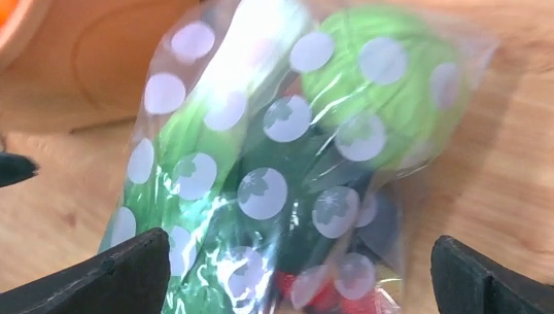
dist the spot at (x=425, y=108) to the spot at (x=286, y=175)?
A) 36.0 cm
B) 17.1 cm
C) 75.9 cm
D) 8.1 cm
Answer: D
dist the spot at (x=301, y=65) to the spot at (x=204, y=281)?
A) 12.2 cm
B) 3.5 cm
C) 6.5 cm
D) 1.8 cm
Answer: A
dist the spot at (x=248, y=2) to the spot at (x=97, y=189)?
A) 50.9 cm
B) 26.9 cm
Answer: B
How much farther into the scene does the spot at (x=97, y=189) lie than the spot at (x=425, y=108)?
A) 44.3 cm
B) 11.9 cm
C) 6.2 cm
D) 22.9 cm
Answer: D
